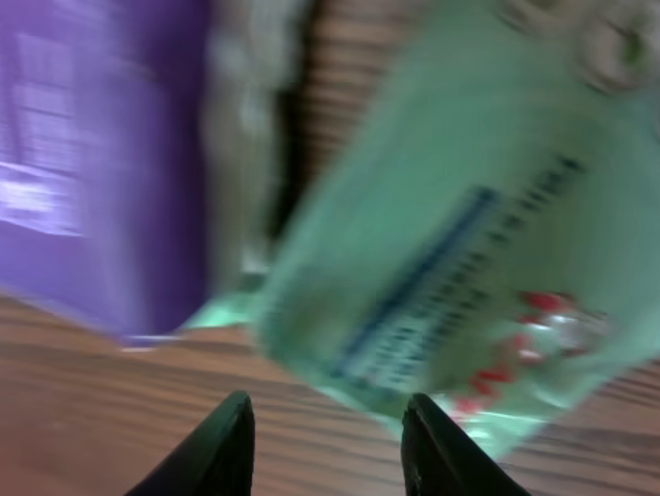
Which should a helper touch first if told to work through the objects from right to left in this photo, the green packet seen at x=542, y=227 or the purple pack?

The green packet.

If I nudge the purple pack horizontally to decrease its separation from the gripper, does it move left or right?

Right.

Gripper's trailing side when heading for the green packet seen at x=542, y=227, camera view: right or left?

Left.

